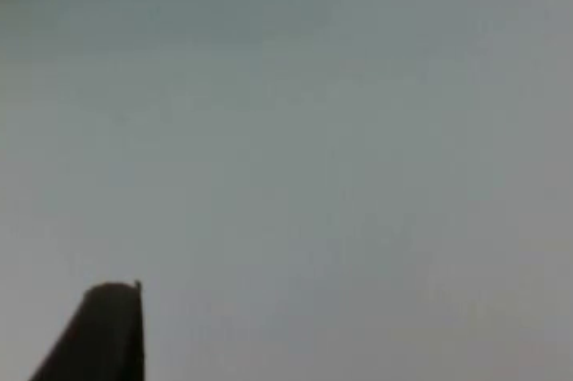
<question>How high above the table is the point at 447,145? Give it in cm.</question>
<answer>About 0.0 centimetres.</answer>
